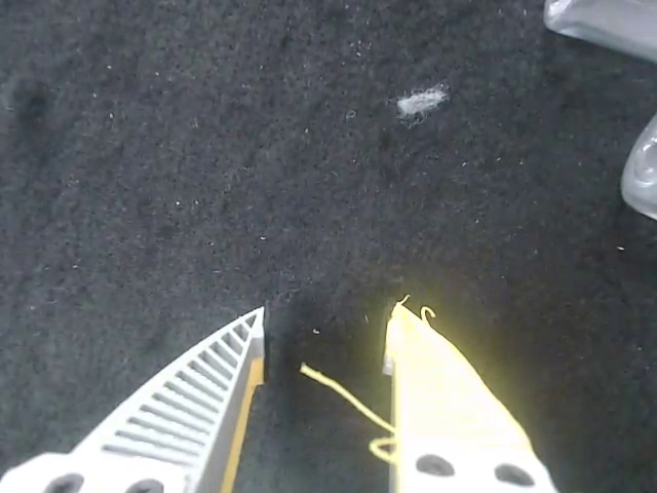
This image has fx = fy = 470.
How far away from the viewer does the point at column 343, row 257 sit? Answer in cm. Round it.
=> 16 cm.
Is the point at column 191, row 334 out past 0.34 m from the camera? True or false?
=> False.
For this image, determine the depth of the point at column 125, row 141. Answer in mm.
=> 167 mm.
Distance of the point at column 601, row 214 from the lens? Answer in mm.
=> 153 mm.
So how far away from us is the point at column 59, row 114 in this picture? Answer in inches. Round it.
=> 7 in.
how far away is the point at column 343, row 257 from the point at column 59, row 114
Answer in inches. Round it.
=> 5 in.
